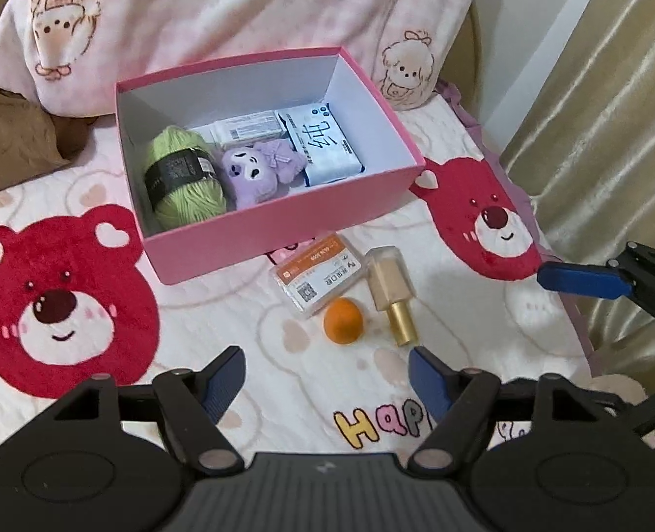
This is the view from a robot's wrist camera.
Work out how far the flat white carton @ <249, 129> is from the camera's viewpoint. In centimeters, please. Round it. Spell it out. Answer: forty-two centimetres
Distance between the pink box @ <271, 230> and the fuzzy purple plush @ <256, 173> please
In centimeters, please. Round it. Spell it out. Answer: eight centimetres
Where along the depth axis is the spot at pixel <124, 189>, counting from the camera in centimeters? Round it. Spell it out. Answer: thirty-seven centimetres
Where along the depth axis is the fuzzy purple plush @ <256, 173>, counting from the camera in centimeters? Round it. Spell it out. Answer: thirty-nine centimetres
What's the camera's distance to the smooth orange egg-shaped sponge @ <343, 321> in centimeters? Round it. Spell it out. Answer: thirty-five centimetres
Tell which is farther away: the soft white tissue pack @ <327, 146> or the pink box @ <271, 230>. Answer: the soft white tissue pack
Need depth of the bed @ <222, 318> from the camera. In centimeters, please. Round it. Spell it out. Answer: thirty-five centimetres
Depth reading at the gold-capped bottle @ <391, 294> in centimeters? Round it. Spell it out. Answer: thirty-eight centimetres
